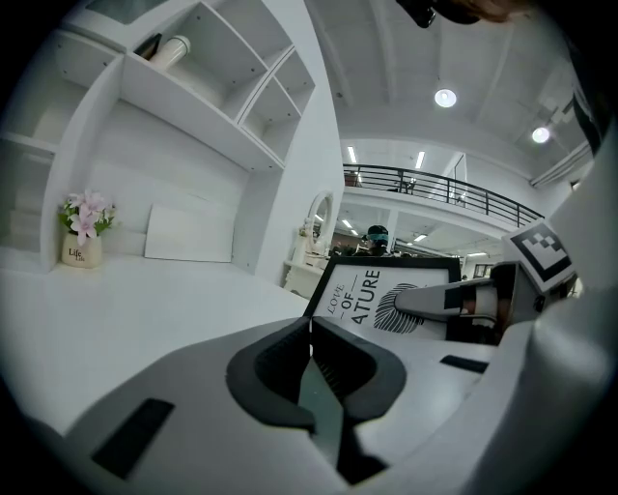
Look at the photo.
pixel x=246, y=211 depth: 2.2 feet
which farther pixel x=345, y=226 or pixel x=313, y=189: pixel x=345, y=226
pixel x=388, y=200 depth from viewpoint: 11.0 feet
